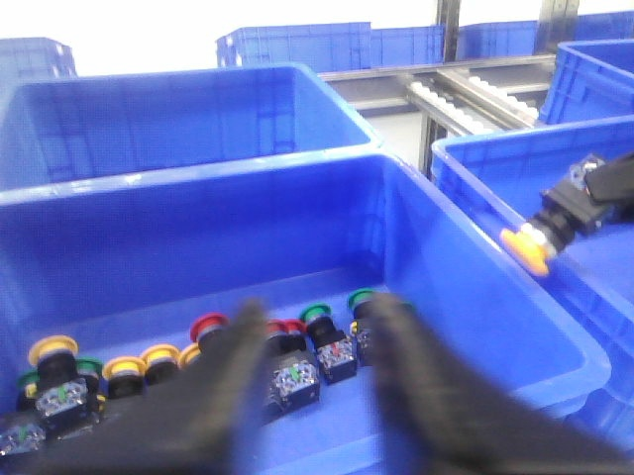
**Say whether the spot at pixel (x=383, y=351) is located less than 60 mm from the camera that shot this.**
nope

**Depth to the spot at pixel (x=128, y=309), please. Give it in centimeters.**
53.6

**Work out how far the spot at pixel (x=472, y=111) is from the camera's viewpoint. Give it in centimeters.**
116.7

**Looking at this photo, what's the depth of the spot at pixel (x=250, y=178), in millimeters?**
497

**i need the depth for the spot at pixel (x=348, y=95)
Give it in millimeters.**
1226

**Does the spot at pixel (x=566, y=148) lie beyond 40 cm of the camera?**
yep

